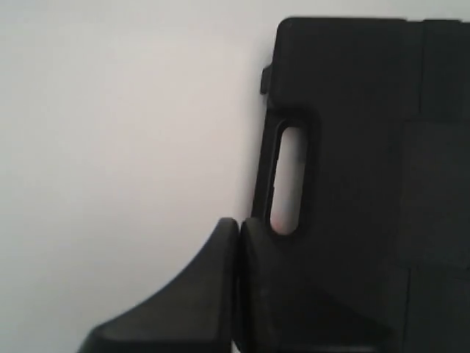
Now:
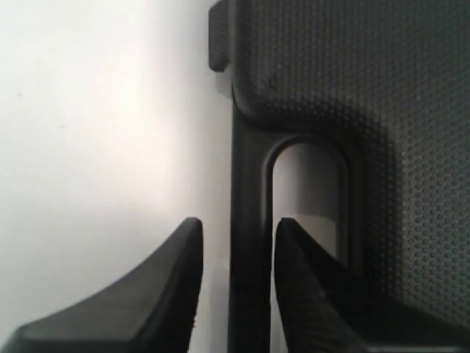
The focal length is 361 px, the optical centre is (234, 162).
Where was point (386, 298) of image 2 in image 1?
on the gripper
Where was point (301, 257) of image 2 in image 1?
on the gripper
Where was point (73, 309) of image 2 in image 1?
on the gripper
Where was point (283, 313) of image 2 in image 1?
on the gripper
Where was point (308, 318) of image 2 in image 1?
on the gripper
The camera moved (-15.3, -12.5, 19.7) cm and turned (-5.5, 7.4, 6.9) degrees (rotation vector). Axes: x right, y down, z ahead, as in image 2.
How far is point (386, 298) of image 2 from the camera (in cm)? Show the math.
In image 1: it moves with the camera, so can't triangulate
Estimated depth ≈ 7.2 cm
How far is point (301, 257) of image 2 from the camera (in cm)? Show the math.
In image 1: it moves with the camera, so can't triangulate
Estimated depth ≈ 9.0 cm
